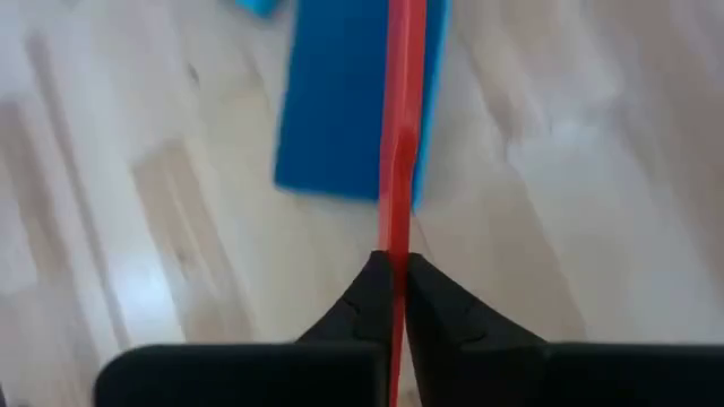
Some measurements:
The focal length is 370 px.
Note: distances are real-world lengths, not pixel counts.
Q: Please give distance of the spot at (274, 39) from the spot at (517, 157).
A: 14.7cm
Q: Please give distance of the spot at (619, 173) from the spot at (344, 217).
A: 12.9cm
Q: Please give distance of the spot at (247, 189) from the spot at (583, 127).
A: 17.5cm
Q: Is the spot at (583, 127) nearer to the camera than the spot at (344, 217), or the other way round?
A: the spot at (583, 127)
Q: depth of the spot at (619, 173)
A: 15.9cm
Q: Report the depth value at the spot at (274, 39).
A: 20.8cm
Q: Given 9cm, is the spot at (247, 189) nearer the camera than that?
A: no
